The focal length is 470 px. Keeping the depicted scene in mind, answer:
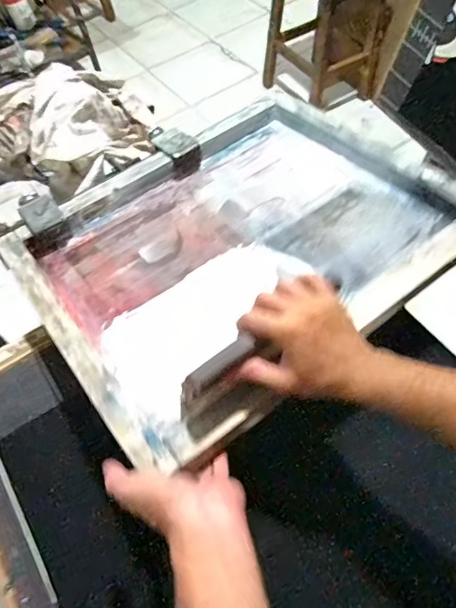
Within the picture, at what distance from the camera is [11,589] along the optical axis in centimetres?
51.4

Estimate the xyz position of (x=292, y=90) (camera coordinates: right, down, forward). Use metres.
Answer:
(0.292, -0.964, 2.111)

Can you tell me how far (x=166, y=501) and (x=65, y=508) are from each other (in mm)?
266

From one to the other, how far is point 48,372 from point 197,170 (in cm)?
41.0

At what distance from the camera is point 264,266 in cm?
65.1

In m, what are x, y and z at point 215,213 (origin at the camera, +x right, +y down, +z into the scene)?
(-0.020, -0.142, 0.733)

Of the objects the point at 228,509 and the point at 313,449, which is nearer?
the point at 228,509

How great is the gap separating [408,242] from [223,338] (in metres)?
0.288

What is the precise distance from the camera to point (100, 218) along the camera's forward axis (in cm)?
73.5

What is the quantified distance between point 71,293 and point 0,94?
446 mm

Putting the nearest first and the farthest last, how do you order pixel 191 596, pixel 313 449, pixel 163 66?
1. pixel 191 596
2. pixel 313 449
3. pixel 163 66

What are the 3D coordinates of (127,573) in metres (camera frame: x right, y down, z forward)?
(-0.114, 0.307, 0.530)

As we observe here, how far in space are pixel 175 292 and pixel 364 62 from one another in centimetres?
167.6

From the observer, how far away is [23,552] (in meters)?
0.529

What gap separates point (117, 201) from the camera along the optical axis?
748 mm

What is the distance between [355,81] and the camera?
195.1 centimetres

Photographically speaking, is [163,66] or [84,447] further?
[163,66]

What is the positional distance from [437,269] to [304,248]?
0.573 ft

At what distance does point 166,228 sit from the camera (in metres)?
0.724

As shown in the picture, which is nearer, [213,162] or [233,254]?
[233,254]

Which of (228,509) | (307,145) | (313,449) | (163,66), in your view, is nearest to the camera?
(228,509)

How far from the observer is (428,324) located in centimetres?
143.3

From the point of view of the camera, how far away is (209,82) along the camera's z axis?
2386 millimetres
